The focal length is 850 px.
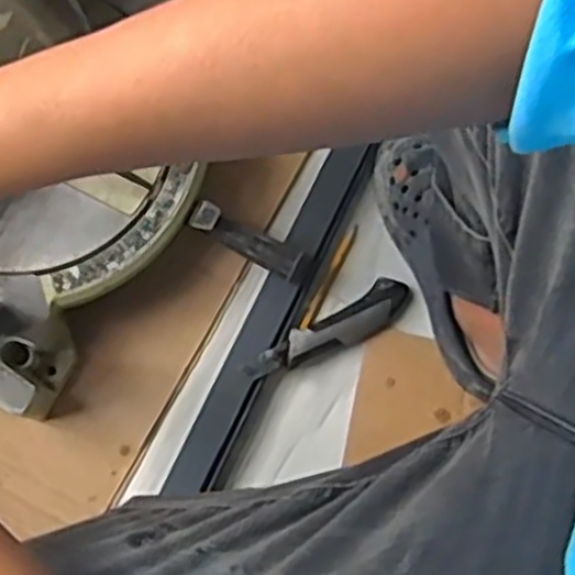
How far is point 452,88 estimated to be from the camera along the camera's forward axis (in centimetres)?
26.9

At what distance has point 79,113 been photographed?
0.930 feet

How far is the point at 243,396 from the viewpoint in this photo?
0.774m

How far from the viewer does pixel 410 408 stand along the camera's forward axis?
80.4cm

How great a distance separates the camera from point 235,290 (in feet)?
2.693

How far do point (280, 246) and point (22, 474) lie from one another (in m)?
0.318

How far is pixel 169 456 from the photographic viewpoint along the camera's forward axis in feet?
2.529

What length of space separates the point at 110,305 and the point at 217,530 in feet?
1.326

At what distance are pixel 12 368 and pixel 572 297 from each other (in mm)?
486

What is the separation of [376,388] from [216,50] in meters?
0.571

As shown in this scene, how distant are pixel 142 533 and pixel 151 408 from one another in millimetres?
365

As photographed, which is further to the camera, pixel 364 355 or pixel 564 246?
pixel 364 355

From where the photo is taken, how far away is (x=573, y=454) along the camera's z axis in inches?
17.25

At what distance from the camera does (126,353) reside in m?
0.797

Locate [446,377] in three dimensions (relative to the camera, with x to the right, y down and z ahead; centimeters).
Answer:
(15.1, 8.5, 81.1)

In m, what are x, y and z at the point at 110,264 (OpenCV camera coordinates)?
(-0.156, -0.020, 0.742)

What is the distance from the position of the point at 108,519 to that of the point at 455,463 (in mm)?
186

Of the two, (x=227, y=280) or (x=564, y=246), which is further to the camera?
(x=227, y=280)

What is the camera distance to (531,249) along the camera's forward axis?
470 mm

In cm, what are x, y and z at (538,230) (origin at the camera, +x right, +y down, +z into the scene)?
(13.7, -3.1, 46.8)

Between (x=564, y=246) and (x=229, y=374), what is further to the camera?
(x=229, y=374)
